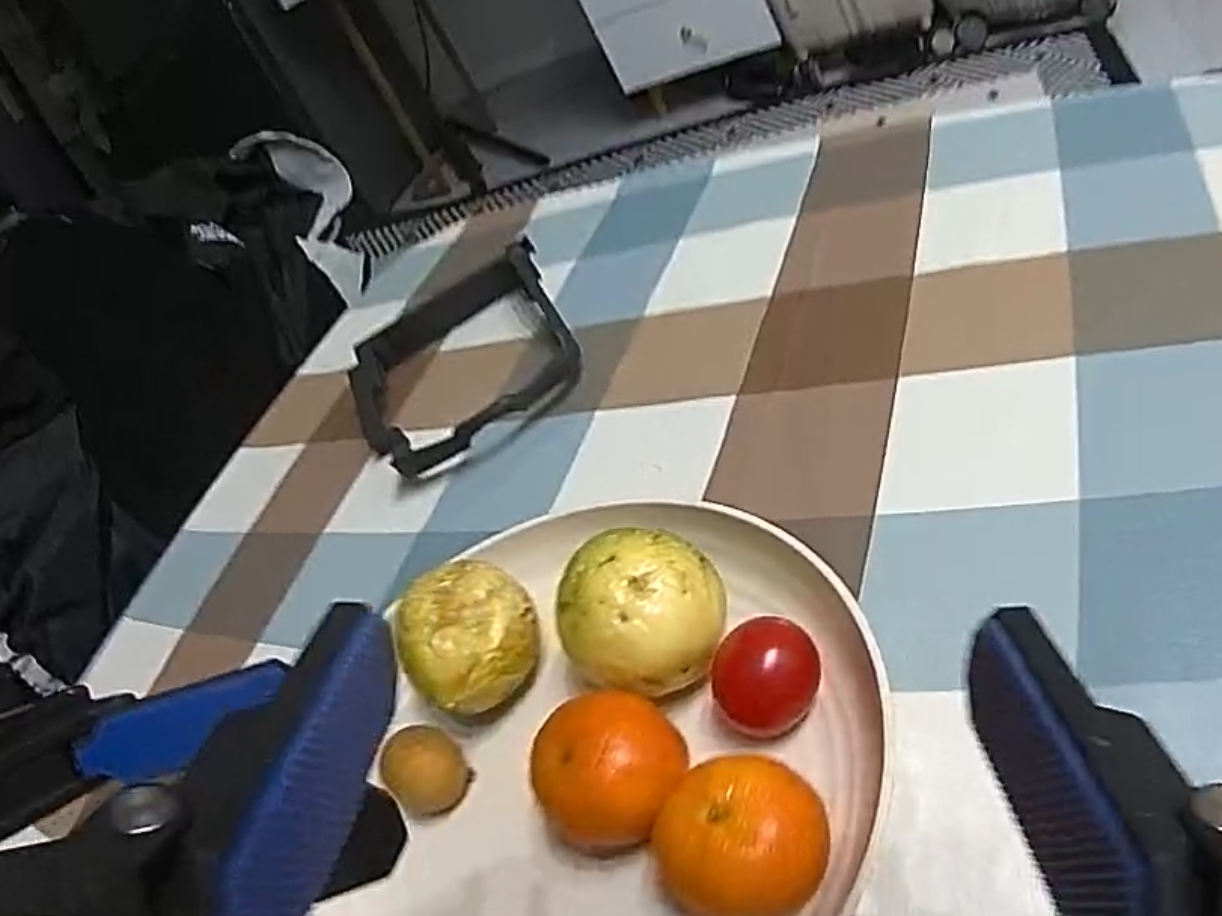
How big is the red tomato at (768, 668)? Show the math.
Actual size ≈ 3.1 cm
Endpoints: (738, 729), (792, 621)
Size in the image = √((792 - 738)² + (729 - 621)²) = 121 px
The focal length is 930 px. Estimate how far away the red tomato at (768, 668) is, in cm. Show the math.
Depth = focal length · actual size / size in the image = 930 · 3.1 / 121 = 23.8 cm
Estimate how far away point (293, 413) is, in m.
0.523
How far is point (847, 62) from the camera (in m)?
1.678
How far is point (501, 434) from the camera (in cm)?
41.1
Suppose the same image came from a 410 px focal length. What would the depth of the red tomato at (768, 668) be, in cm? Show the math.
Depth = focal length · actual size / size in the image = 410 · 3.1 / 121 = 10.5 cm
